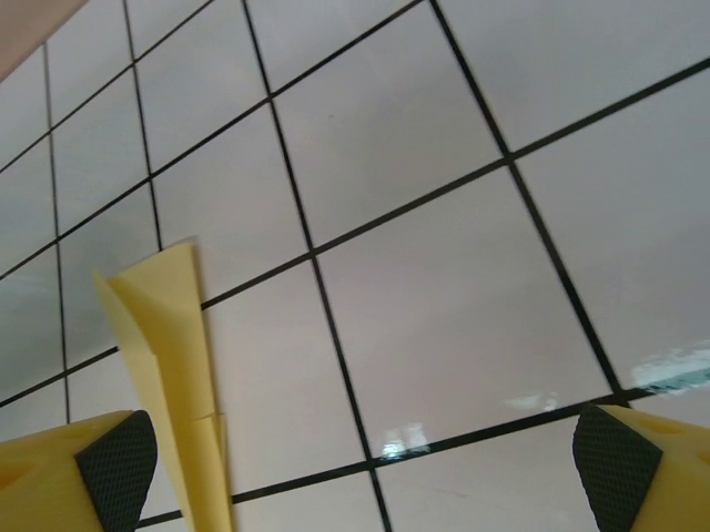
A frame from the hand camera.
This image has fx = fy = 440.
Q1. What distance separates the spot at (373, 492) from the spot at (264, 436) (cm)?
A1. about 6.0 cm

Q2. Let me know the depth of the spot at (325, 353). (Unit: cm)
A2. about 20.4 cm

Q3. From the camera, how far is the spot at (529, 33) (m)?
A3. about 0.189 m

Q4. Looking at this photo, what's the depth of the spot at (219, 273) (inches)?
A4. about 9.5 in

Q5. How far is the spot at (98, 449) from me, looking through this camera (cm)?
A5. about 7.6 cm

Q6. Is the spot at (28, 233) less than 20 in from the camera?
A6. yes

